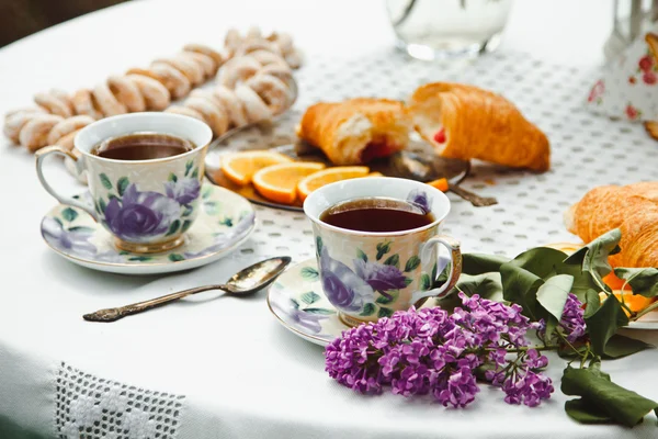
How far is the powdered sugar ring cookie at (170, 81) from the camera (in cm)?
135.1
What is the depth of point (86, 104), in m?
1.278
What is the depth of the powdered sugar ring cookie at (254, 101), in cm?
130.5
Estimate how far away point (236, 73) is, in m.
1.355
